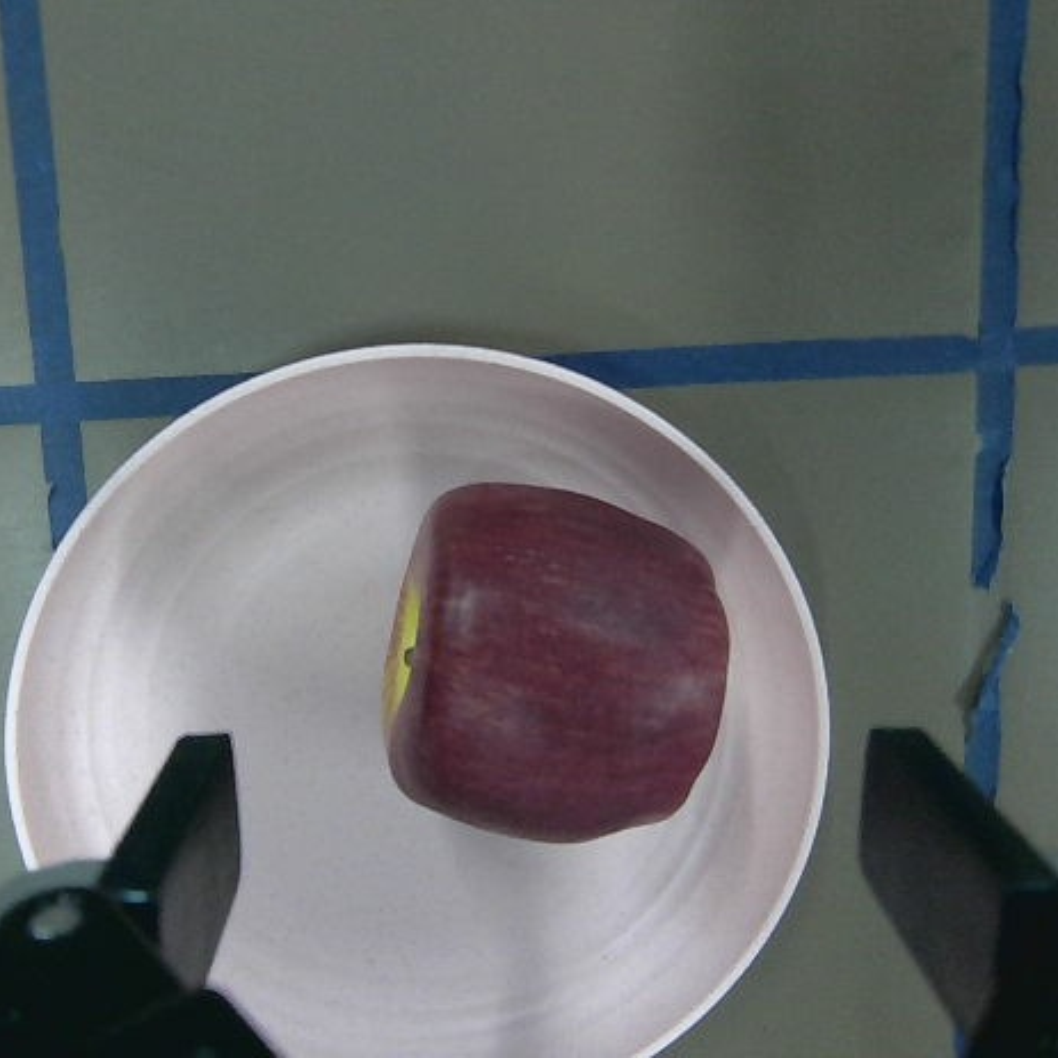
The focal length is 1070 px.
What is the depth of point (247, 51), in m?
0.255
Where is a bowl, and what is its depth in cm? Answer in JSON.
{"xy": [215, 595], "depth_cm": 26.9}
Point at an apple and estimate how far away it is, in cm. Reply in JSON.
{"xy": [556, 656], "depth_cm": 20.0}
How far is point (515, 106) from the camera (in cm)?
25.9
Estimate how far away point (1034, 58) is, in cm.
26.2
